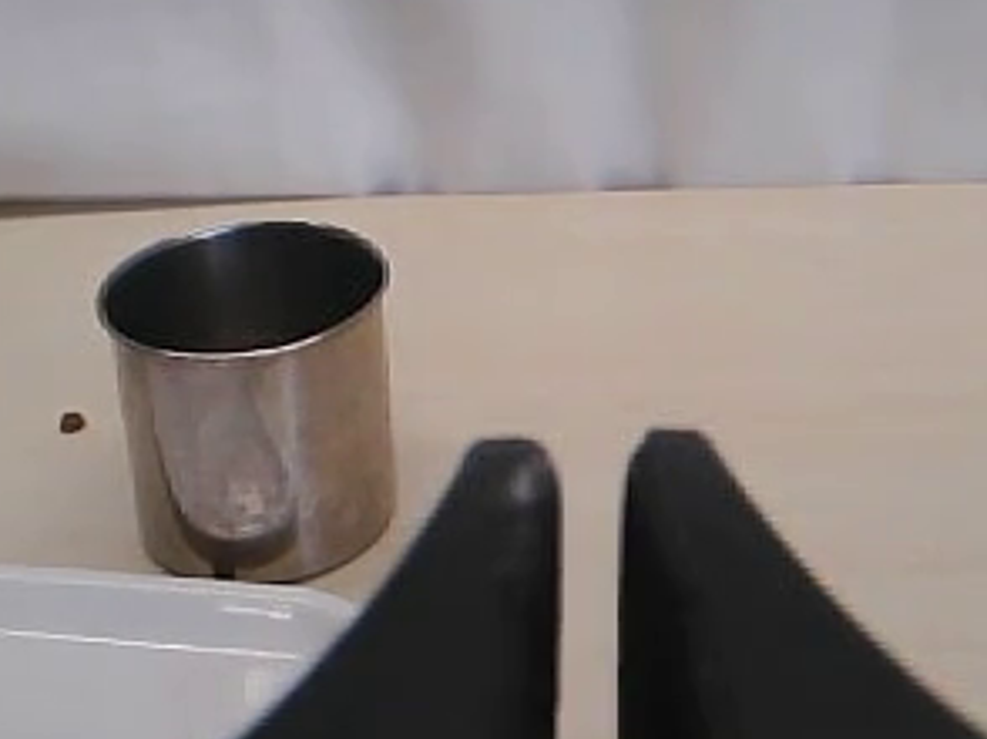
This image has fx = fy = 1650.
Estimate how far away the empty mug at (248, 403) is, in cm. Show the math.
True size ≈ 7.7 cm
Edge pixels: (122, 408), (387, 398)
Apparent size = √((387 − 122)² + (408 − 398)²) = 265 px
Depth = focal length × true size ÷ apparent size = 1650 × 7.7 ÷ 265 = 47.9 cm
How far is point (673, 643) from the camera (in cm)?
8.8
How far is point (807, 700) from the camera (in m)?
0.080
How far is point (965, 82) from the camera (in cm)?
72.3
